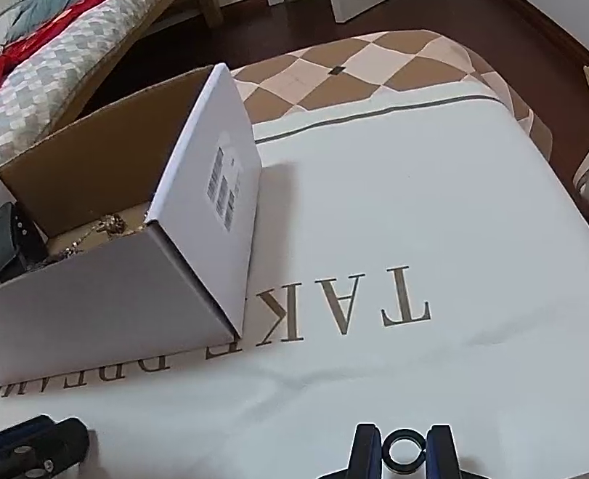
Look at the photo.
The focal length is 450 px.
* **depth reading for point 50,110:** 71 centimetres
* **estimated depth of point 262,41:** 171 centimetres
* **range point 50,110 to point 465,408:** 83 centimetres
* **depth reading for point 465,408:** 14 centimetres
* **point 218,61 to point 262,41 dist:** 19 centimetres
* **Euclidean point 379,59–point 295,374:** 26 centimetres
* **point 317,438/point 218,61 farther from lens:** Point 218,61
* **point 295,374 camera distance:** 17 centimetres
